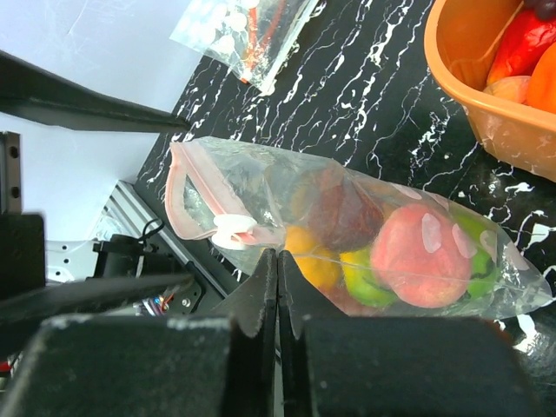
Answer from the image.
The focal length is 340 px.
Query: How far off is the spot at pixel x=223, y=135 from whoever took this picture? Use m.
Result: 0.620
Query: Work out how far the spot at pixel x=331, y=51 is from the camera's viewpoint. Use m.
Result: 0.525
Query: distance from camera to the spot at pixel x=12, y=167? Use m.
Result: 0.170
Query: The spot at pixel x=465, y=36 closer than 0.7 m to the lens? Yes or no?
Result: yes
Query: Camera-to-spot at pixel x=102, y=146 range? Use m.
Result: 0.732
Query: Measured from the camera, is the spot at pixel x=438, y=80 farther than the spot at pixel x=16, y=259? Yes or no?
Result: yes
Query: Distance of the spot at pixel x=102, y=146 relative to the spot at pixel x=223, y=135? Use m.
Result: 0.303
